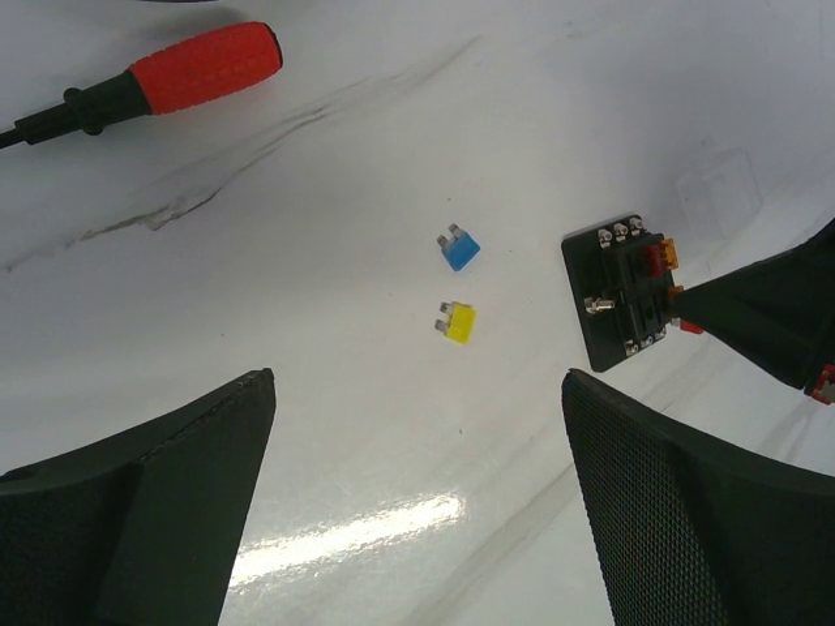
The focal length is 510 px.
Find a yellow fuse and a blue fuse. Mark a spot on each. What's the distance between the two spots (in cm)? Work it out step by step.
Yellow fuse: at (457, 326), depth ≈ 26.7 cm
Blue fuse: at (459, 248), depth ≈ 26.8 cm
Offset across the image ≈ 4.1 cm
Depth offset = 26.8 - 26.7 = 0.1 cm
Straight-line distance = √(offset across the image² + depth offset²) = √(4.1² + 0.1²) = 4.1 cm
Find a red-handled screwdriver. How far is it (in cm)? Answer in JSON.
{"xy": [215, 64], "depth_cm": 19.3}
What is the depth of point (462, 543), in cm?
27.0
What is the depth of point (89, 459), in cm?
8.4
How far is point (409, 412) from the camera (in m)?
0.26
